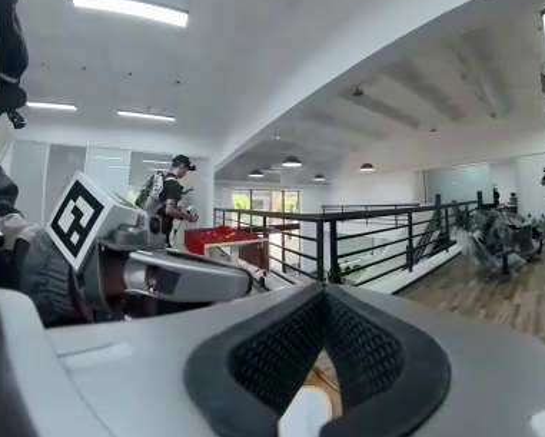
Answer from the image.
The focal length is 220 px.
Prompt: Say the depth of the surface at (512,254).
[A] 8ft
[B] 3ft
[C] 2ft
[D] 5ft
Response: [D]

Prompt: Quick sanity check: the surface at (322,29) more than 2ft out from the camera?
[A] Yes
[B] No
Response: [A]

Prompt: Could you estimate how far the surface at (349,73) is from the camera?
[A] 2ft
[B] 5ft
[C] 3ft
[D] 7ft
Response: [B]

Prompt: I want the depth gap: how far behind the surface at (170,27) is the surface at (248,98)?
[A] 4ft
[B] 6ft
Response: [A]

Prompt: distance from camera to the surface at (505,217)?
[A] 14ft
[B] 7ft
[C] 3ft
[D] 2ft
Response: [B]

